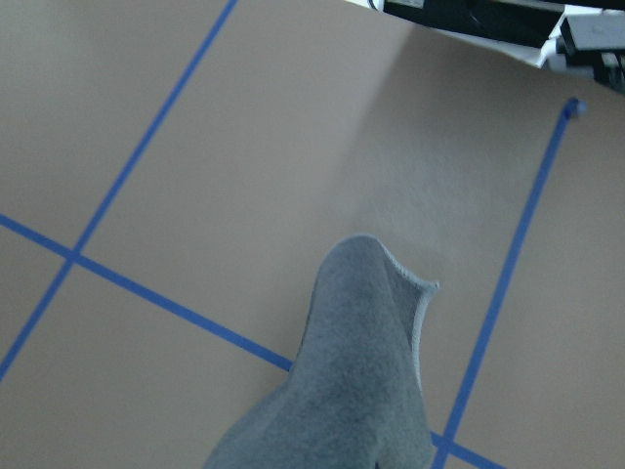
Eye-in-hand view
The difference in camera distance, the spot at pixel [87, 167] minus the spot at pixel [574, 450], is 4 inches.
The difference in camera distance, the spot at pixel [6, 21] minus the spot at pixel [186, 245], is 4 inches.
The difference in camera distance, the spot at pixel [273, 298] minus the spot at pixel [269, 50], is -3 inches.
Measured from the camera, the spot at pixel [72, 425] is 16 inches away.
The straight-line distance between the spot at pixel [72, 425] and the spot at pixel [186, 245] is 8 inches.
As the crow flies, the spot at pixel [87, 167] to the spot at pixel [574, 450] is 21 inches.
